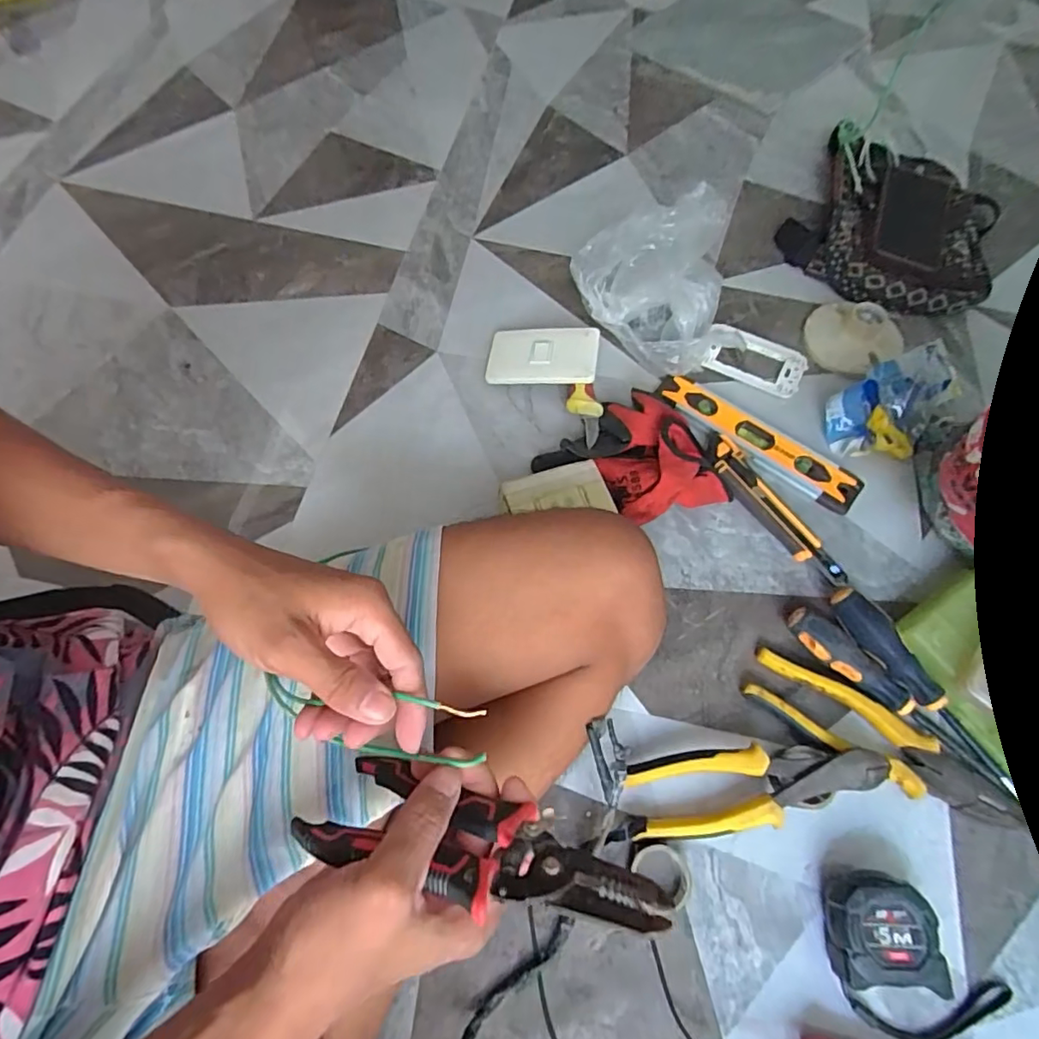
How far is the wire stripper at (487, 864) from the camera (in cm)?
25.8
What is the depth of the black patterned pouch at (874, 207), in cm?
67.5
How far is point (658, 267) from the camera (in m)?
0.488
